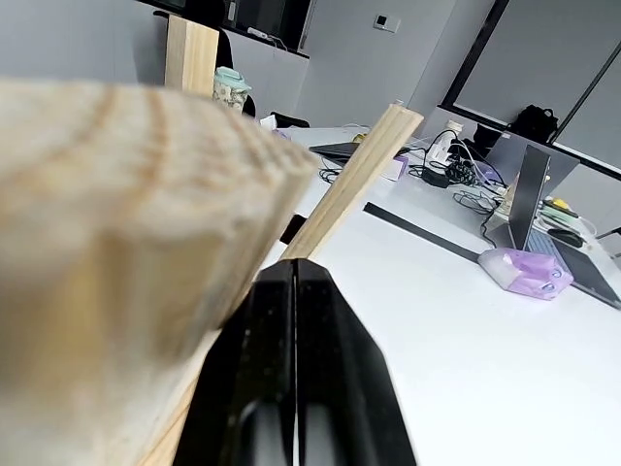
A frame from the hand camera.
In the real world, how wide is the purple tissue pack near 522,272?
0.080 m
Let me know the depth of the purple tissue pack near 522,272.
0.538 m
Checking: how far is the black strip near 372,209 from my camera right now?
0.677 m
